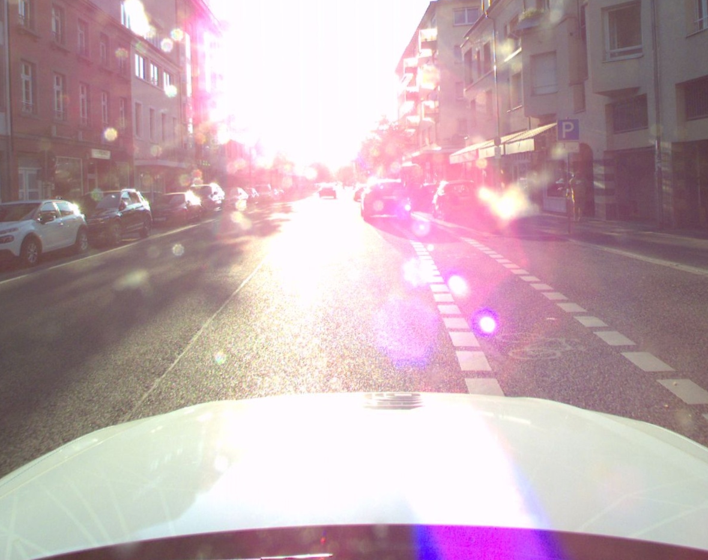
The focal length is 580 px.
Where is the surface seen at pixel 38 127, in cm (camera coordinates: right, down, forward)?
(-1184, -566, 2143)

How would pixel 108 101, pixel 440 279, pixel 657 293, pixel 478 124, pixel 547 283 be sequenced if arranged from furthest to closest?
pixel 478 124, pixel 108 101, pixel 440 279, pixel 547 283, pixel 657 293

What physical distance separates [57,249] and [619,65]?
1609 cm

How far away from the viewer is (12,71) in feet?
64.0

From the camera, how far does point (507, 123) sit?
2884 centimetres

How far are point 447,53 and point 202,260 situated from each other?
39.8 metres

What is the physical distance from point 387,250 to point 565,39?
13259 millimetres

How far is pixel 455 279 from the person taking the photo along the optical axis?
30.4 feet

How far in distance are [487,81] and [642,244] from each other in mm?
21659

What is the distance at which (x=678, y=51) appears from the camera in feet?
45.8

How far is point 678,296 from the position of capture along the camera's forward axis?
7.56 metres

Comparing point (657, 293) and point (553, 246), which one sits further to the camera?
point (553, 246)

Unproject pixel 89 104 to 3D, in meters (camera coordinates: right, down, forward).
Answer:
(-12.00, -7.82, 25.65)

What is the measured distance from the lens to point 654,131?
1560cm

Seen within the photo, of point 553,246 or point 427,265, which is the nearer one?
point 427,265

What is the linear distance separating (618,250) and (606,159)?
784 centimetres

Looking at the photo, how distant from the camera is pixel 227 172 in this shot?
55469mm

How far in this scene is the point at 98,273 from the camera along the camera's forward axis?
11.4m

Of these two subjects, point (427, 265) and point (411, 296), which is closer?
point (411, 296)

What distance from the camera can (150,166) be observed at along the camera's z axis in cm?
3264

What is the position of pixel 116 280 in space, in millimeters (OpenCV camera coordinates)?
(-4054, -29, 10212)

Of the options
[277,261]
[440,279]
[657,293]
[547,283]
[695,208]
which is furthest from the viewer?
[695,208]

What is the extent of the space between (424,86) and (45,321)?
171ft
